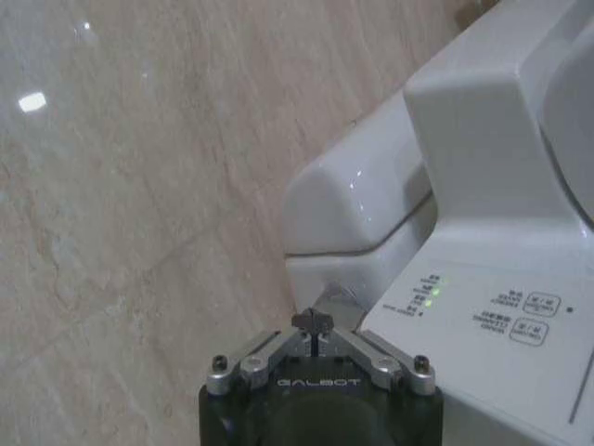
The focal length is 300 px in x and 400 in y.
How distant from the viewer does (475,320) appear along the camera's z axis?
0.15 m

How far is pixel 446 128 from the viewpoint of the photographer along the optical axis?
0.23 metres

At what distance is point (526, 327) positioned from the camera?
13.2 cm

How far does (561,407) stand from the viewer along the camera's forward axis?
0.339 ft

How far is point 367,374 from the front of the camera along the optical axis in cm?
12.5

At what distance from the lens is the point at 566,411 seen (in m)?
0.10

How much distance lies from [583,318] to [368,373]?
0.09 m

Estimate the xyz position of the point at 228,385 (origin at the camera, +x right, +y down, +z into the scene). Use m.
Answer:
(-0.027, 0.044, 0.114)

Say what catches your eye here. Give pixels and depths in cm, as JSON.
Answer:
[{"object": "panel", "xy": [501, 325], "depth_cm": 13.8}]

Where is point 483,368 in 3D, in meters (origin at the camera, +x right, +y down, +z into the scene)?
(0.080, 0.044, 0.129)

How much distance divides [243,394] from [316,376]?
31mm

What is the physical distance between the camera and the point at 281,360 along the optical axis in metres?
0.13

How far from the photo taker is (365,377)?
0.12 metres
